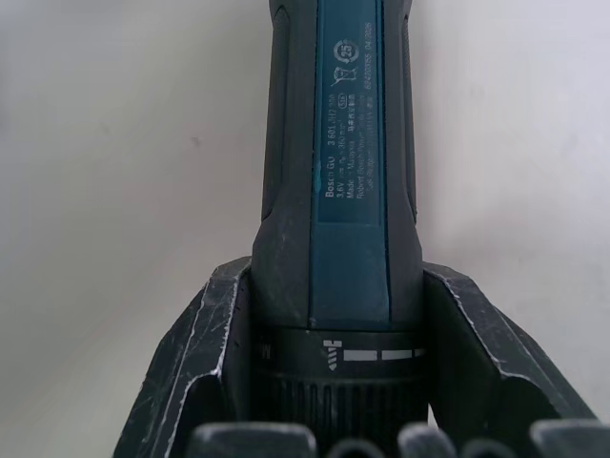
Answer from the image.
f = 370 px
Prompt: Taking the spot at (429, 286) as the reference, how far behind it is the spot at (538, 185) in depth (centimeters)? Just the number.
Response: 3.4

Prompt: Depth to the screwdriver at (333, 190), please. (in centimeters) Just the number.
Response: 7.4

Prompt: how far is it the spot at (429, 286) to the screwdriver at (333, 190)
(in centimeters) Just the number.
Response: 2.8

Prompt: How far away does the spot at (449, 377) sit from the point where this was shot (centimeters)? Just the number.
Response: 7.0

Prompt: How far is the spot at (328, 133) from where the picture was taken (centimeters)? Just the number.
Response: 7.7

